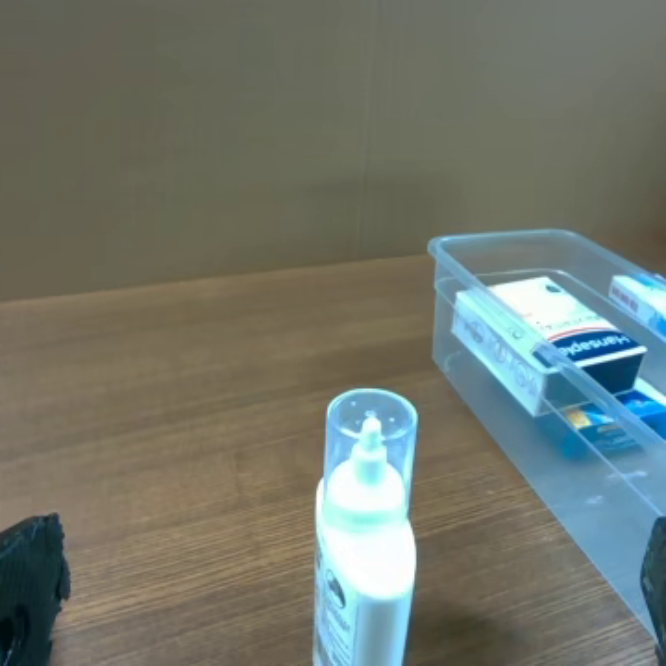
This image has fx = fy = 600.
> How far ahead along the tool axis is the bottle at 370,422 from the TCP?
0.088m.
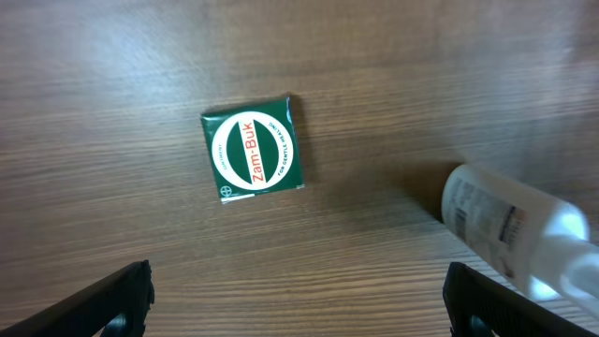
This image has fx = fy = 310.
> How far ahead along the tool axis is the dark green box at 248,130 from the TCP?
0.128m.
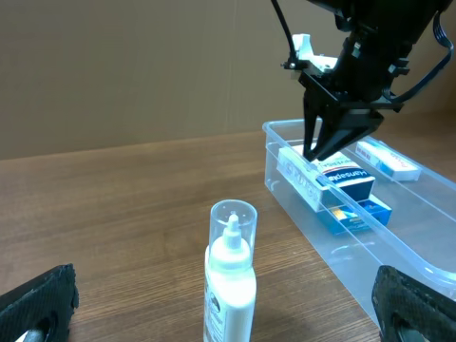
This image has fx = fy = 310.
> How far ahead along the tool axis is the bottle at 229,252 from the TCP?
0.075m.
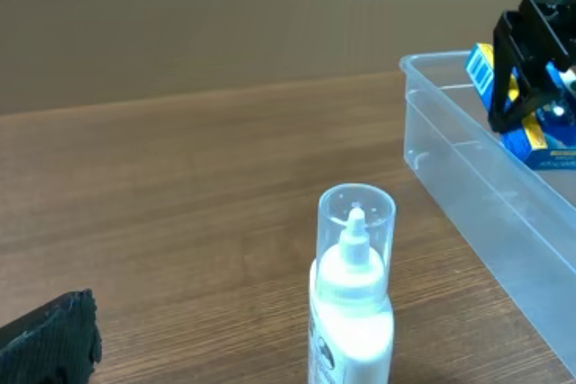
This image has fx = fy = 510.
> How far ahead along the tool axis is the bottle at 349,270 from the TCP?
0.075m.
